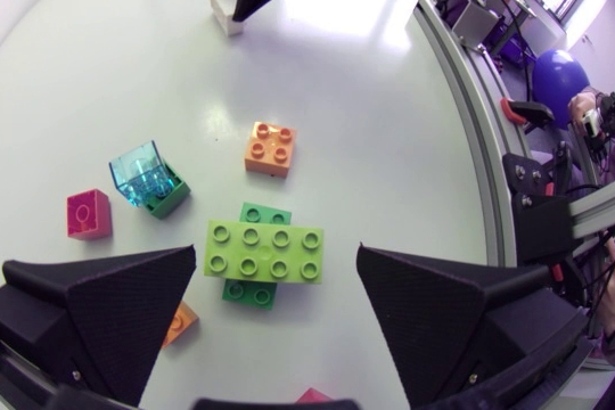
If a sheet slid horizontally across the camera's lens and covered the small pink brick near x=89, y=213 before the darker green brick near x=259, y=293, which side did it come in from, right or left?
Left

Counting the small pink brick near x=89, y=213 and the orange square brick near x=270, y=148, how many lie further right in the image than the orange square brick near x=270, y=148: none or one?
None

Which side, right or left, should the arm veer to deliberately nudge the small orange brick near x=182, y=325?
Left

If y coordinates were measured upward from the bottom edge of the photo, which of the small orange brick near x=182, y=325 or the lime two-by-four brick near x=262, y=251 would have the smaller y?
The small orange brick

